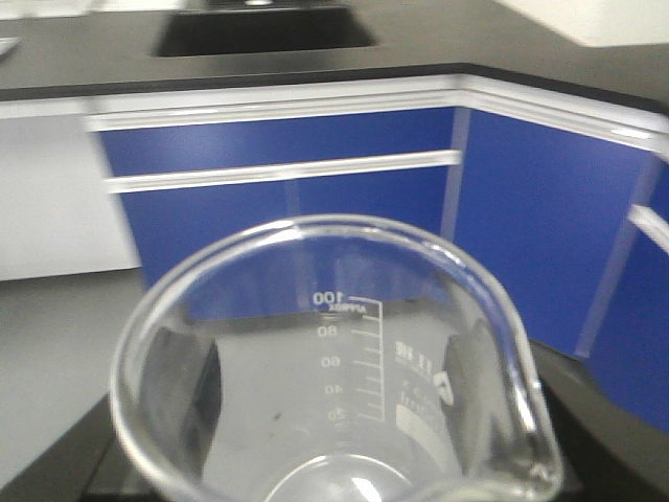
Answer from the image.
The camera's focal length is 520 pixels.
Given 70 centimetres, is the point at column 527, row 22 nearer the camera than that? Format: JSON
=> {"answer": false}
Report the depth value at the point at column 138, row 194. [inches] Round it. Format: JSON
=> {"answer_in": 44}
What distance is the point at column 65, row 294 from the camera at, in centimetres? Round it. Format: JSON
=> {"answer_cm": 160}
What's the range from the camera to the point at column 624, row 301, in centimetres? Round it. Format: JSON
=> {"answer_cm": 109}
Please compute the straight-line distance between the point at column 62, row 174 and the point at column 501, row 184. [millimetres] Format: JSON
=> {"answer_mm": 1142}
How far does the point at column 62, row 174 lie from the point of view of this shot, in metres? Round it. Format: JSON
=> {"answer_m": 1.41}
